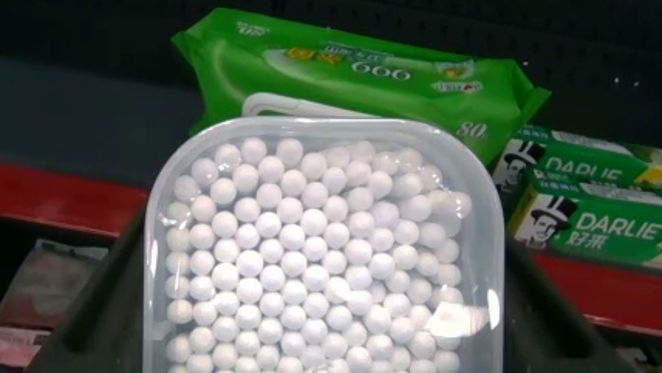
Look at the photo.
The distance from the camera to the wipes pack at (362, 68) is 0.303 m.
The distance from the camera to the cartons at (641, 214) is 0.361 m.
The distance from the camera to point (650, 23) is 0.579 m.
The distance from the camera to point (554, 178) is 0.362 m.
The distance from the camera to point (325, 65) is 0.297 m.
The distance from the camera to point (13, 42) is 0.476 m.
